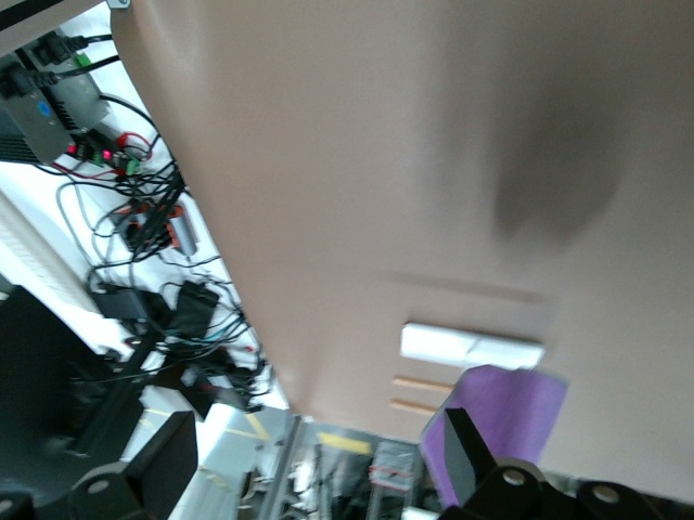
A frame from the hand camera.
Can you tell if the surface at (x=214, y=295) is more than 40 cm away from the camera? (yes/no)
yes
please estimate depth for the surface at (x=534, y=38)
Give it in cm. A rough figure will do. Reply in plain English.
The depth is 37 cm.
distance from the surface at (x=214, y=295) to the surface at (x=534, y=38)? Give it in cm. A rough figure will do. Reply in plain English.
About 71 cm apart.
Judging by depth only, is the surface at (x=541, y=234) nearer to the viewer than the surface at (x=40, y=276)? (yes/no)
yes
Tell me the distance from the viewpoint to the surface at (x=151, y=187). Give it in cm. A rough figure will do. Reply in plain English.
It's roughly 64 cm from the lens.
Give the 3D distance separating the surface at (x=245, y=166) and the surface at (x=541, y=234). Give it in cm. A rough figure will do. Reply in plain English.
I'd say 40 cm.
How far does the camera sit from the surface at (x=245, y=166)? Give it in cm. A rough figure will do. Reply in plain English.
Approximately 56 cm.
